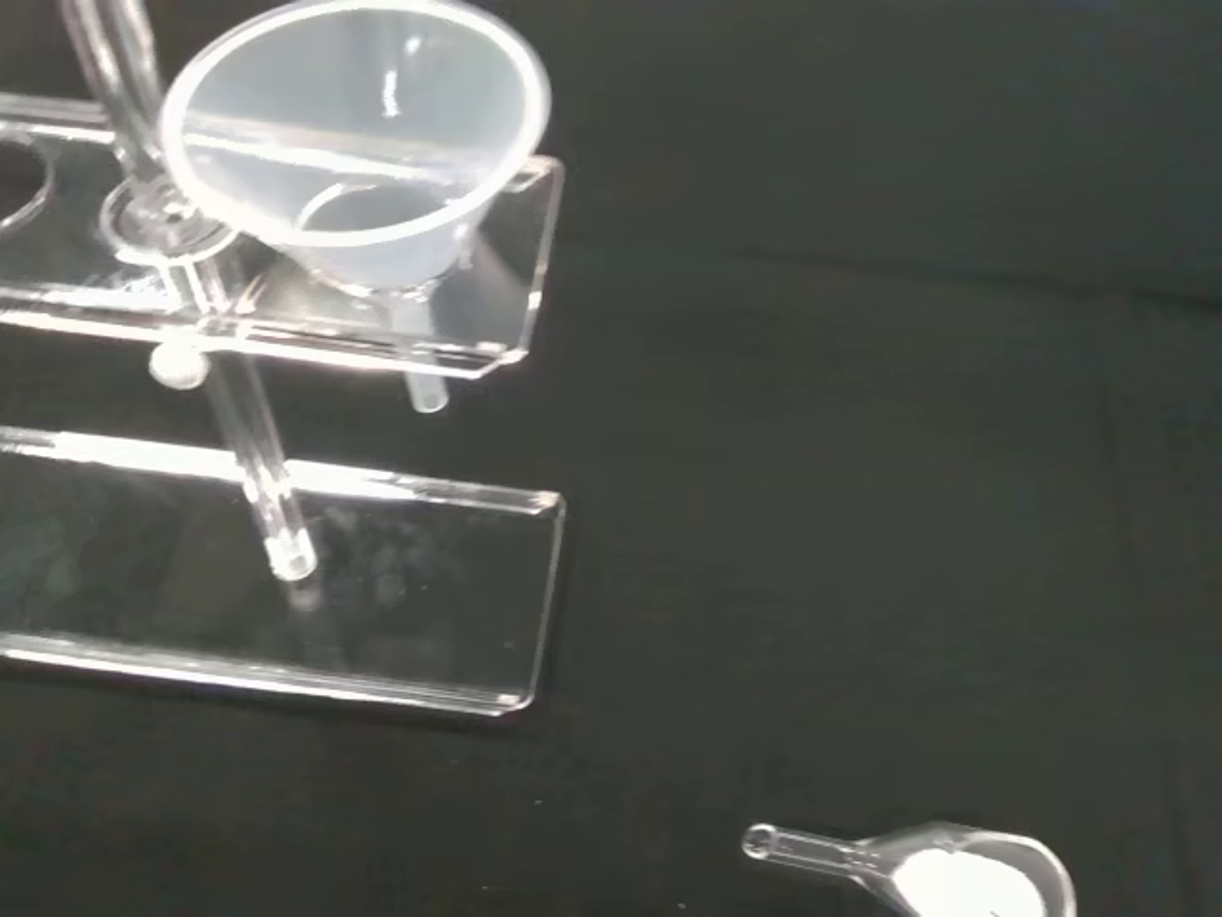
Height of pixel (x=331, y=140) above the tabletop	195 mm.
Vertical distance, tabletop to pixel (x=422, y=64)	212 mm.
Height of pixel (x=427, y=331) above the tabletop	184 mm.
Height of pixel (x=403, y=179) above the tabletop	193 mm.
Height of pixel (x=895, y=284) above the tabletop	0 mm.
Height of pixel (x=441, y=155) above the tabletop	198 mm.
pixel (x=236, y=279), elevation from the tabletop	184 mm.
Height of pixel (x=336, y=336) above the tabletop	182 mm.
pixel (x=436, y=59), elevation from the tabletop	214 mm.
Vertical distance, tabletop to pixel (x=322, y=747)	0 mm.
